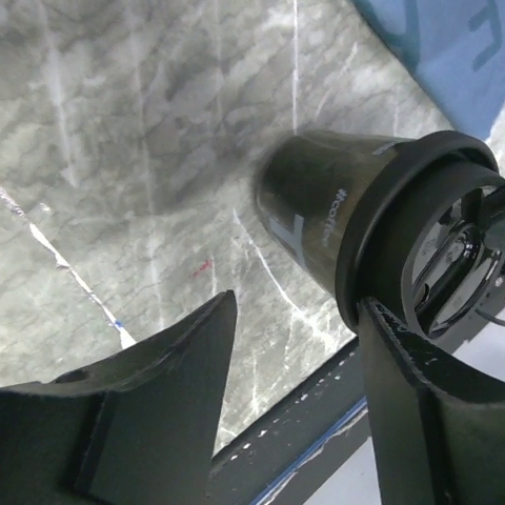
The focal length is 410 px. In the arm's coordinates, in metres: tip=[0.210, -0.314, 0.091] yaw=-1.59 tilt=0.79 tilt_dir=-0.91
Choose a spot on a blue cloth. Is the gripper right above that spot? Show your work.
Blue cloth: at (464, 49)
Spot straight below the gripper: (203, 237)
Gap right in the picture ≈ 0.172 m
Gap up in the picture ≈ 0.091 m
Picture right, in the arm's axes = (cos(yaw), sin(yaw)) = (cos(-1.59), sin(-1.59)) = (-0.019, -1.000)
Picture up, in the arm's axes = (-sin(yaw), cos(yaw)) = (1.000, -0.019)
Move = gap right * picture right + gap up * picture up = 0.172 * (-0.019, -1.000) + 0.091 * (1.000, -0.019) = (0.088, -0.174) m
Goal = tip + move = (0.210, -0.314) + (0.088, -0.174) = (0.298, -0.488) m
Length of the move = sqrt(0.088^2 + (-0.174)^2) = 0.195 m
Lined up (within 0.02 m)? 0.195 >= 0.02, so no
